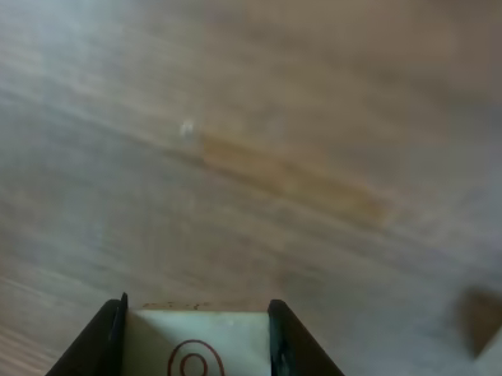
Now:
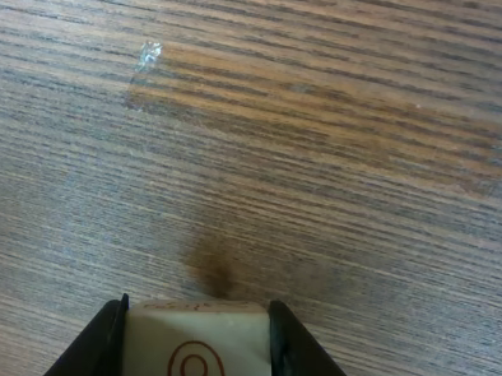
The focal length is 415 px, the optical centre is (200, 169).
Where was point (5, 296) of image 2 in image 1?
[50, 269]
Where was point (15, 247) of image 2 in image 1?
[66, 234]
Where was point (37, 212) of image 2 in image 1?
[88, 211]
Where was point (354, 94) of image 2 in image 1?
[300, 162]
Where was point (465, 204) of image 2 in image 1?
[357, 232]
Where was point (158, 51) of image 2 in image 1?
[188, 121]
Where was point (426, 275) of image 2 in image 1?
[333, 275]
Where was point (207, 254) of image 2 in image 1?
[200, 250]
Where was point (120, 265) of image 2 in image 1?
[139, 253]
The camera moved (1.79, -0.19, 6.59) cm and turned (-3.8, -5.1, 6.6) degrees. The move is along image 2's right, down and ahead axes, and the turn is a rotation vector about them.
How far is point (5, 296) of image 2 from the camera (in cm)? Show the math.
In image 1: (50, 269)
Lens distortion: small
Without the rotation = (50, 269) rotated by (3.8, 5.1, -6.6) degrees = (103, 252)
Shift in x = 103 - 5 = 98 px
Pixels from centre = 103 - 200 = -97 px
Depth = (focal length * move right - pixels from centre * move ahead) / shift = (415 * 1.79 - (-97) * 6.59) / 98 = (742.85 - (-639.23)) / 98 = 1382.08 / 98 = 14.1 cm
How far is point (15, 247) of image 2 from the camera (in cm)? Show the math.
In image 1: (66, 234)
Lens distortion: small
Without the rotation = (66, 234) rotated by (3.8, 5.1, -6.6) degrees = (113, 217)
Shift in x = 113 - 15 = 98 px
Pixels from centre = 113 - 200 = -87 px
Depth = (focal length * move right - pixels from centre * move ahead) / shift = (415 * 1.79 - (-87) * 6.59) / 98 = (742.85 - (-573.33)) / 98 = 1316.18 / 98 = 13.4 cm
